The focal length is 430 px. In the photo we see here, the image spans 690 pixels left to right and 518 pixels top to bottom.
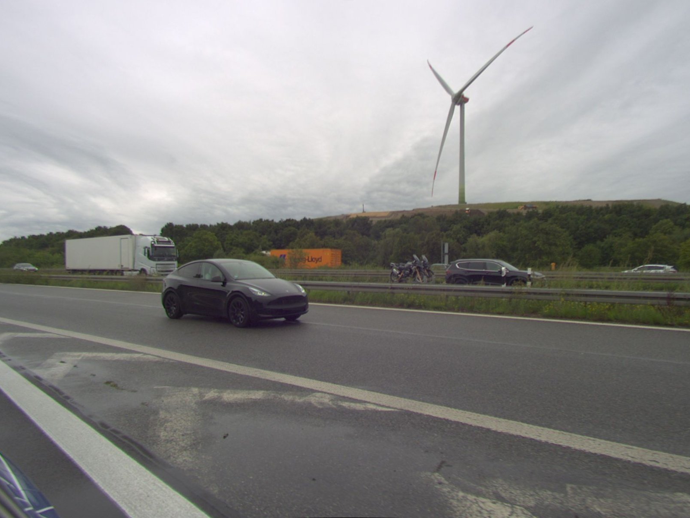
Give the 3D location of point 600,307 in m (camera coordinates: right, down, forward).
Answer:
(6.48, 1.19, 10.79)

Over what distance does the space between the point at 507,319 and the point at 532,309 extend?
1.77 metres

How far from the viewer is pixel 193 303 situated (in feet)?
37.1

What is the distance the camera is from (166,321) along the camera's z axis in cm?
1106

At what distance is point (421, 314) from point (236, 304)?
5040 millimetres

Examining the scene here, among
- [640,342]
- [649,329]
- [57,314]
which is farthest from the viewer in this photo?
[57,314]

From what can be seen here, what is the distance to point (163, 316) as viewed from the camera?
11847mm

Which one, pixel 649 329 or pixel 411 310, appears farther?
pixel 411 310

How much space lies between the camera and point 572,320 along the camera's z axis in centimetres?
1052

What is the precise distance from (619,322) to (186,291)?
10.8 m

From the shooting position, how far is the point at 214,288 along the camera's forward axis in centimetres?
1127

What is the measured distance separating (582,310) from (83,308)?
1496 cm

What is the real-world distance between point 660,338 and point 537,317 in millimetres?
3308

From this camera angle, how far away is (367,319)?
10911 millimetres

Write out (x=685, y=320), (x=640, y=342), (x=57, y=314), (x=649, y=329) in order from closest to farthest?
1. (x=640, y=342)
2. (x=649, y=329)
3. (x=685, y=320)
4. (x=57, y=314)

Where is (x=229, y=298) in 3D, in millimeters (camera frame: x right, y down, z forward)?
(-3038, 1021, 11432)

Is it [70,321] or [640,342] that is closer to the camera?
[640,342]

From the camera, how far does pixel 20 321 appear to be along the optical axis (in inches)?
442

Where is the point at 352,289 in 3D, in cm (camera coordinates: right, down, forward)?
(29, 111, 1591)

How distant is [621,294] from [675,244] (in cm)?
8701

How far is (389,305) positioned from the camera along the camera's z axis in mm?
14177

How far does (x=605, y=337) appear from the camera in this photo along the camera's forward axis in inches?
316
